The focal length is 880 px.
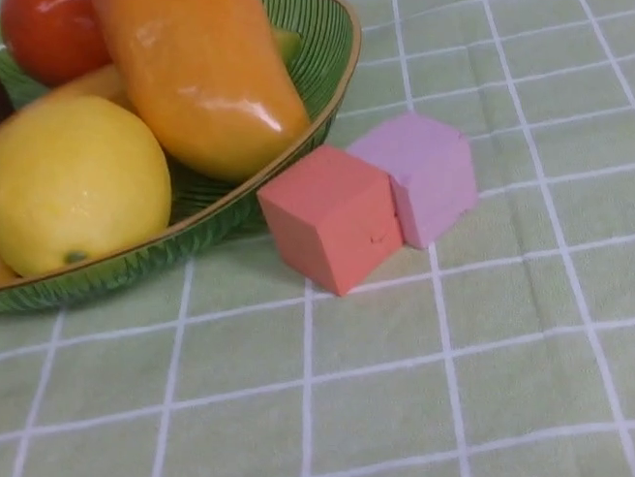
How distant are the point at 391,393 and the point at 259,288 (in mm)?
76

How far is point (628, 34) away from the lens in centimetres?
40.2

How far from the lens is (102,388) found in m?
0.316

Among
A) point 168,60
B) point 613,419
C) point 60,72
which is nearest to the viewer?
point 613,419

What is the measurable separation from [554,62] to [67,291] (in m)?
0.234

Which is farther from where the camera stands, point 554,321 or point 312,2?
point 312,2

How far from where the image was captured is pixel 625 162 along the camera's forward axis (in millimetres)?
335

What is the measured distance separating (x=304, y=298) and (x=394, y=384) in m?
0.056

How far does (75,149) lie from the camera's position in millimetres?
323

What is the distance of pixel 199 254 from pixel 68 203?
0.061 meters

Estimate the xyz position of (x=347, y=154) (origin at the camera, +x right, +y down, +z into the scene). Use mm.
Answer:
(11, -31, 325)

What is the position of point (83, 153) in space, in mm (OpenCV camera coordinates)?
(-82, -30, 322)

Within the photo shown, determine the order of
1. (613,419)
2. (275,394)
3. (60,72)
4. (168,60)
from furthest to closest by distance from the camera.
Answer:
1. (60,72)
2. (168,60)
3. (275,394)
4. (613,419)

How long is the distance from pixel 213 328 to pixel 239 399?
37mm

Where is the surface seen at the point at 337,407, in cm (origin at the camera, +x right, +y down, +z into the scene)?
(0.6, 5.4, 28.3)

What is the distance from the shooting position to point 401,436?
0.268m

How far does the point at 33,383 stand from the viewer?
32.6 centimetres

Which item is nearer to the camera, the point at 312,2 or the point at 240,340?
the point at 240,340

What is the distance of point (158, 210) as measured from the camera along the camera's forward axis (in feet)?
1.099

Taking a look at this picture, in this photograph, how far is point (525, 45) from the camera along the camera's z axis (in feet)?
1.367

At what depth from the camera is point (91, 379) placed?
0.321 metres

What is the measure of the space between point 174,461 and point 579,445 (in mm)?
126

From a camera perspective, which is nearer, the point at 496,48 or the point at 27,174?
the point at 27,174
